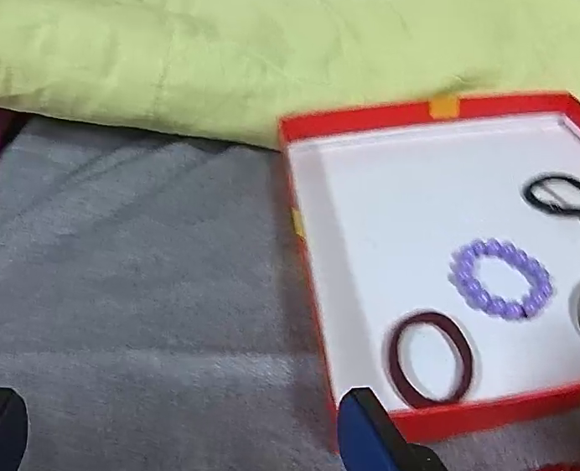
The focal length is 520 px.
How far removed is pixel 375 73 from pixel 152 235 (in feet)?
0.73

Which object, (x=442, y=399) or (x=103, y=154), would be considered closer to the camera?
(x=442, y=399)

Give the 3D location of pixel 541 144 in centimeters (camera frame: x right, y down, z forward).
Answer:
(21.1, -7.5, 38.6)

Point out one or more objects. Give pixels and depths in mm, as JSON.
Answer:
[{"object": "green quilt", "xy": [262, 45], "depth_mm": 399}, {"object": "grey cover", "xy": [112, 322], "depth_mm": 276}]

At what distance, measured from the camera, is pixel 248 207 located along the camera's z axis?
356 millimetres

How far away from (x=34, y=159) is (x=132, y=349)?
24.7 centimetres

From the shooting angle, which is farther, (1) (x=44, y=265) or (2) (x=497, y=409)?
(1) (x=44, y=265)

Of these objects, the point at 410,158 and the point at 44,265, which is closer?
the point at 44,265

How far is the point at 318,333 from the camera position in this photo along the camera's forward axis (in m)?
0.26

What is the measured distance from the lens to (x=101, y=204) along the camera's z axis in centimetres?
36.7

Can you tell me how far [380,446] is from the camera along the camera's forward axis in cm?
9.5

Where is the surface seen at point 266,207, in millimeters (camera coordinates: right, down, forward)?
(-16, -19, 355)

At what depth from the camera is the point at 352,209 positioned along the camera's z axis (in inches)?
13.38

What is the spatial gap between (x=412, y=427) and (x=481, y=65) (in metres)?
0.34

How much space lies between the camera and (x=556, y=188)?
34.0 centimetres

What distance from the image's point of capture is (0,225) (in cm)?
35.9

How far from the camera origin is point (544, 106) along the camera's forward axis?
405 mm

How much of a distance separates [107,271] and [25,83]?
181 mm
